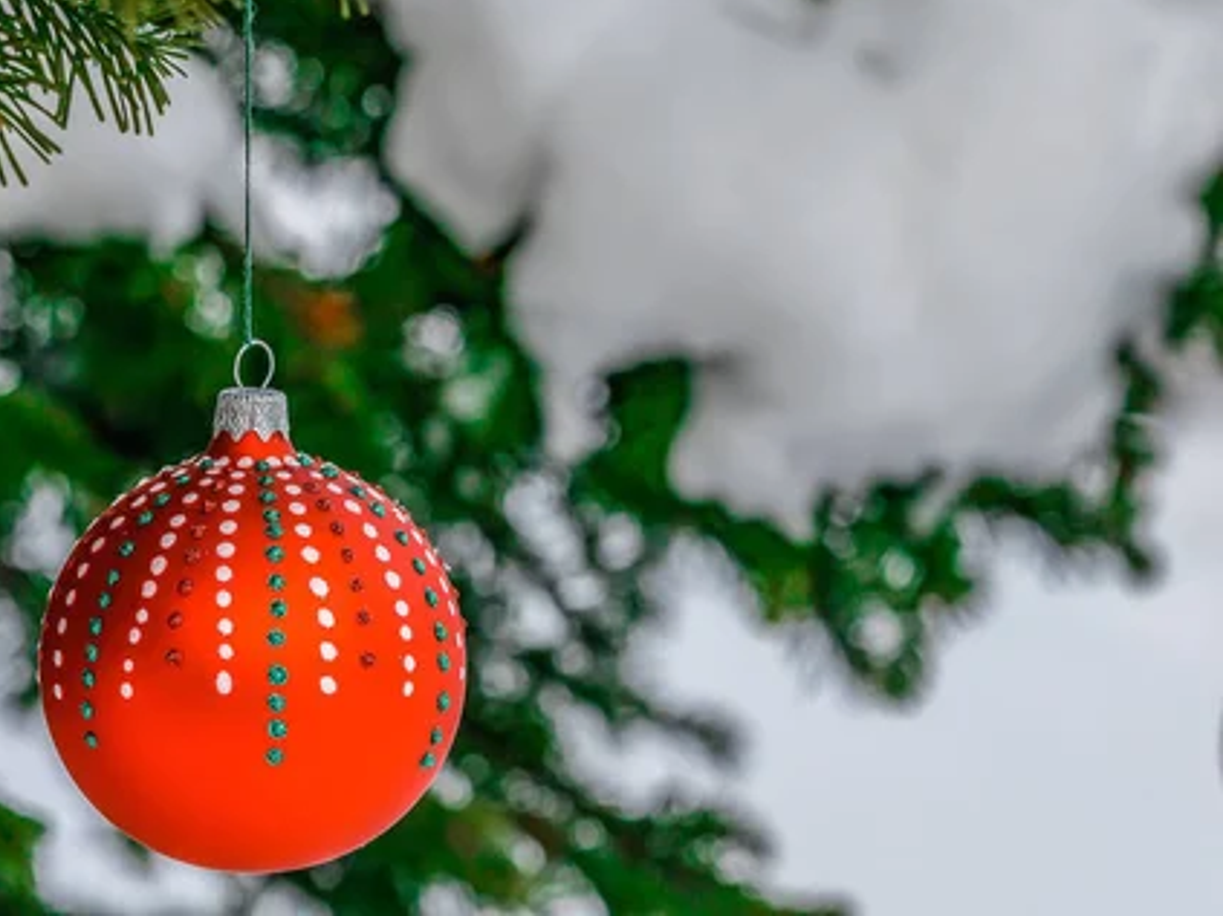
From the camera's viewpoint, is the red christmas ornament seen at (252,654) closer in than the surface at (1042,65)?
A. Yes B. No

A

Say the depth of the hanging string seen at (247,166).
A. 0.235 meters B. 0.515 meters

B

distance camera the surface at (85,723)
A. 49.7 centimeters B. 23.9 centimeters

A

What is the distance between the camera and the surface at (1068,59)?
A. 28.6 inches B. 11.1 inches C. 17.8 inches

A

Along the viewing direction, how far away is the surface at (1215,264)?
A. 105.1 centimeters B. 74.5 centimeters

B

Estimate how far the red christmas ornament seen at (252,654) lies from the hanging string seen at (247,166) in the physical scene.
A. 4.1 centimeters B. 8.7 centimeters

B

